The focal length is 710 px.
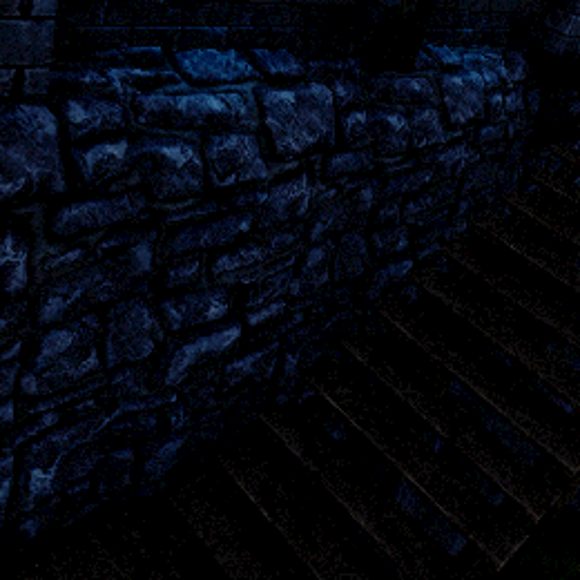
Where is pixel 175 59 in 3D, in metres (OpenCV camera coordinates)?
(-0.72, -1.46, 4.39)

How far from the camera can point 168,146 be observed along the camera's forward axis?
4.15 m

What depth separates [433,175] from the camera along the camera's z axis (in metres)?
6.20

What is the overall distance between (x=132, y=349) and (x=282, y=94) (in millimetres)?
1893

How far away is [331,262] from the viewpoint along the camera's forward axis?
596 cm

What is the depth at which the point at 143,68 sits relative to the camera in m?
4.23

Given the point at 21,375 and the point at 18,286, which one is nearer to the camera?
the point at 18,286

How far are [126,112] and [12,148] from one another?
0.74 metres

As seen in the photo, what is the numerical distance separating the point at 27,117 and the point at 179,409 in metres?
2.42

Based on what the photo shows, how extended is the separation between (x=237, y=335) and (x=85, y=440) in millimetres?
1168

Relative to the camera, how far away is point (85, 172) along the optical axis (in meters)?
3.87

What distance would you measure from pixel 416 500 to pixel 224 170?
410 centimetres

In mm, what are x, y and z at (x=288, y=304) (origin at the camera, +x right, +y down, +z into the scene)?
(11, 76, 5753)

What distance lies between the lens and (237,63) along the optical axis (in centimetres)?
461

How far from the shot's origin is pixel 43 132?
3622 millimetres

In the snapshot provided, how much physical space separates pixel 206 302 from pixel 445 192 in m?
2.71

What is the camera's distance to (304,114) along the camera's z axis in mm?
4778

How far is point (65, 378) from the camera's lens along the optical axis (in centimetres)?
454

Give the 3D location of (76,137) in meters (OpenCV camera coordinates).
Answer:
(-1.11, -0.83, 3.81)
